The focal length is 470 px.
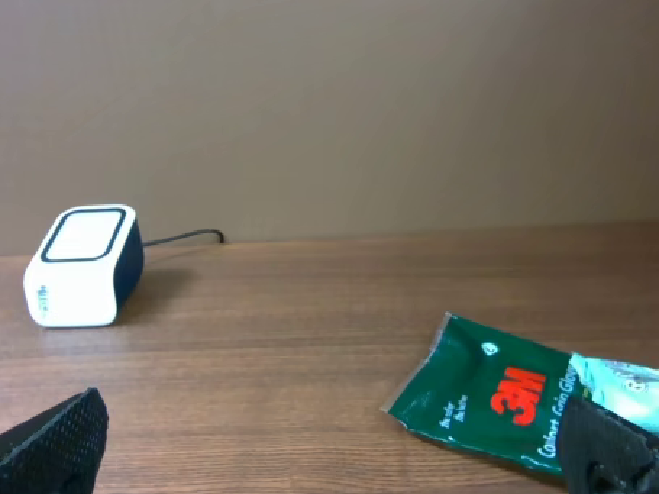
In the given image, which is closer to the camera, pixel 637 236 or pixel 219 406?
pixel 219 406

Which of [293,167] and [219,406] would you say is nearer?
[219,406]

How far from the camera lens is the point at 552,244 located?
597 mm

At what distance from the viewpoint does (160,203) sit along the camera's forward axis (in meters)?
0.614

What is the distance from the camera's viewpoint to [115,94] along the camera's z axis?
0.555 metres

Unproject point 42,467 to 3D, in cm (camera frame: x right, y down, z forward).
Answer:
(-4.6, 3.5, 7.5)

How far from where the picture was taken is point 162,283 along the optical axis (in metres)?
0.546

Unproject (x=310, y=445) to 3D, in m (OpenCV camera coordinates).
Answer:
(-0.013, 0.138, 0.327)

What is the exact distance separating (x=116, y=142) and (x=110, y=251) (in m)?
0.176

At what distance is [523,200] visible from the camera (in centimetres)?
63.6

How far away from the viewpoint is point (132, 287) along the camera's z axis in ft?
1.723

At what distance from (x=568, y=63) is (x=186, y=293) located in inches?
20.73

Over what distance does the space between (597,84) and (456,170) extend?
0.646 feet

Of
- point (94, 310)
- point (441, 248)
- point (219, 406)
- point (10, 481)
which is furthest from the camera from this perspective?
point (441, 248)

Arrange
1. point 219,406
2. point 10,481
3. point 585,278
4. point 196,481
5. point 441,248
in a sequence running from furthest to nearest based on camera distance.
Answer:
1. point 441,248
2. point 585,278
3. point 219,406
4. point 196,481
5. point 10,481

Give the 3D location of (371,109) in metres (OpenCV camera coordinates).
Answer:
(0.052, -0.169, 0.576)

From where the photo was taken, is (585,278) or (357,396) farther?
(585,278)

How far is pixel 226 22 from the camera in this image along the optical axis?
0.527 meters

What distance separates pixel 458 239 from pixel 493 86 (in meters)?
0.195

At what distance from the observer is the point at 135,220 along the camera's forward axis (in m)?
0.514

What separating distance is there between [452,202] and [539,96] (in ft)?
0.548

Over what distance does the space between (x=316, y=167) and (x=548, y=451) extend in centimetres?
41.6

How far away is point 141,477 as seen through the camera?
30.9 cm
